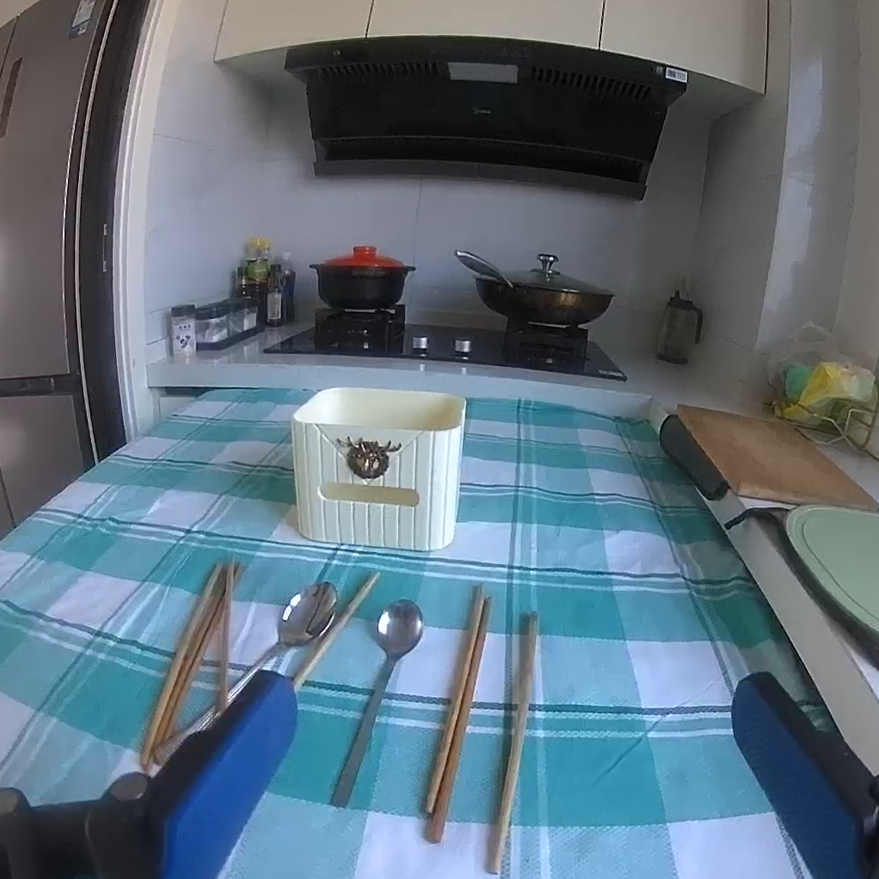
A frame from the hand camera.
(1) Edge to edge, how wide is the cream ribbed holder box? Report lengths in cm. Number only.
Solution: 15.9
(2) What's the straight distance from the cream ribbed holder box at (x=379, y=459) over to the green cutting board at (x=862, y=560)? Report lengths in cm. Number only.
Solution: 46.9
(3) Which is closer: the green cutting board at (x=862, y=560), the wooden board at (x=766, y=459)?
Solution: green cutting board
